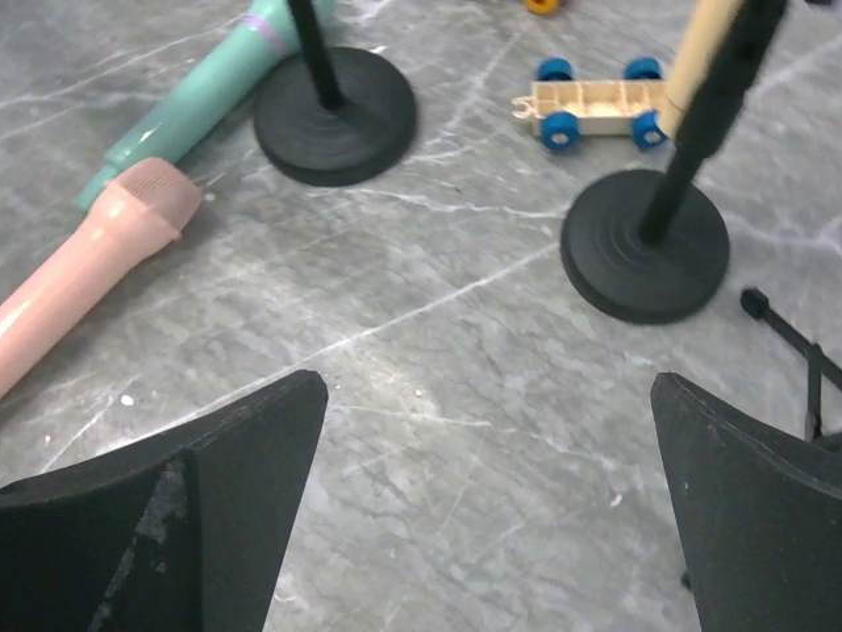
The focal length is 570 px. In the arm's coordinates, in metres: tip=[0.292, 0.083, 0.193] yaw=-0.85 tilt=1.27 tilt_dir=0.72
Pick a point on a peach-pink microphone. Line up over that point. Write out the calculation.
Peach-pink microphone: pixel (149, 200)
Where the gripper would land: (494, 475)
Offset right in the picture ≈ -0.207 m
Offset up in the picture ≈ 0.150 m
Picture right, in the arm's axes = (cos(yaw), sin(yaw)) = (cos(-0.85), sin(-0.85)) = (0.660, -0.751)
Picture up, in the arm's axes = (-sin(yaw), cos(yaw)) = (0.751, 0.660)
Move = offset right * picture right + offset up * picture up = -0.207 * (0.660, -0.751) + 0.150 * (0.751, 0.660) = (-0.024, 0.254) m
New position = tip + move = (0.292, 0.083) + (-0.024, 0.254) = (0.268, 0.337) m
Length of the move = sqrt((-0.024)^2 + 0.254^2) = 0.255 m
Lined up before moving (within 0.02 m)? 0.255 >= 0.02, so no
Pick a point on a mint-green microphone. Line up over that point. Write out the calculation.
Mint-green microphone: pixel (261, 40)
Where the gripper would land: (494, 475)
Offset right in the picture ≈ -0.168 m
Offset up in the picture ≈ 0.290 m
Picture right, in the arm's axes = (cos(yaw), sin(yaw)) = (cos(-0.85), sin(-0.85)) = (0.660, -0.751)
Picture up, in the arm's axes = (-sin(yaw), cos(yaw)) = (0.751, 0.660)
Move = offset right * picture right + offset up * picture up = -0.168 * (0.660, -0.751) + 0.290 * (0.751, 0.660) = (0.107, 0.318) m
New position = tip + move = (0.292, 0.083) + (0.107, 0.318) = (0.399, 0.401) m
Length of the move = sqrt(0.107^2 + 0.318^2) = 0.336 m
Lined up before moving (within 0.02 m)? 0.336 >= 0.02, so no
